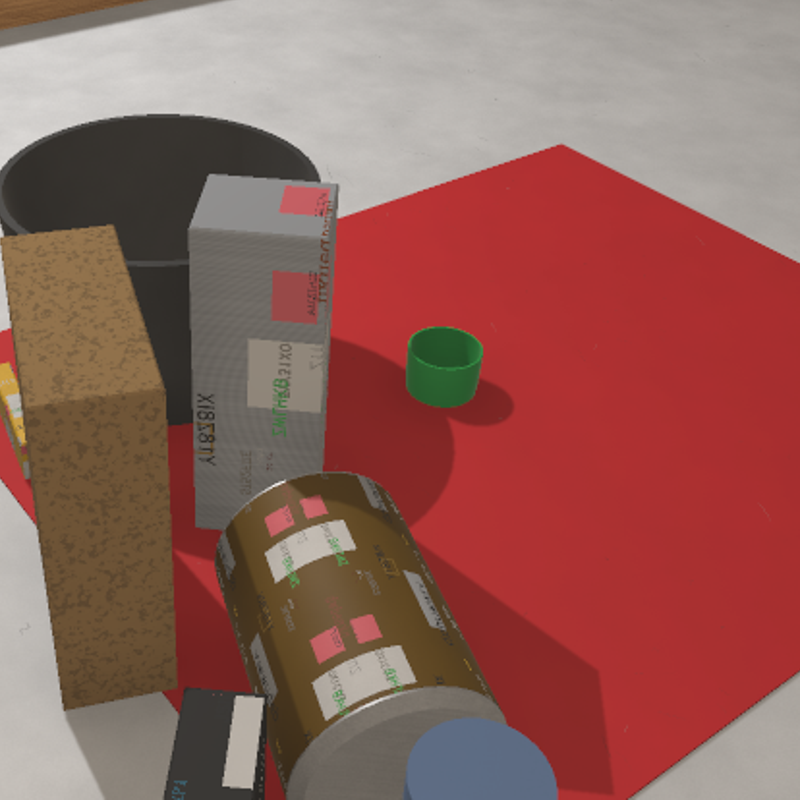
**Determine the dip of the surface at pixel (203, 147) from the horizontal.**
81°

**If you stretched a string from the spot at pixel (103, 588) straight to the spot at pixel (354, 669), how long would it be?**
9.4 centimeters

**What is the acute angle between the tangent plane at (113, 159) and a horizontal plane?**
80°

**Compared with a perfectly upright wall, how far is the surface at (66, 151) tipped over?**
8°

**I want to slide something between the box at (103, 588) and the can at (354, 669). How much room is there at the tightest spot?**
2.0 centimeters

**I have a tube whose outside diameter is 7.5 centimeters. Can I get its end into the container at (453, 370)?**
no

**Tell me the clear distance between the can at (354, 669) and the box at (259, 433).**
3.4 centimeters

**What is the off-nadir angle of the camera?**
53°

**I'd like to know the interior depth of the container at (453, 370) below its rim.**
1.8 centimeters

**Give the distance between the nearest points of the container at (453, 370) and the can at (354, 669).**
12.8 centimeters

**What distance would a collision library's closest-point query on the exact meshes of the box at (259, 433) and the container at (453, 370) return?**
7.4 centimeters

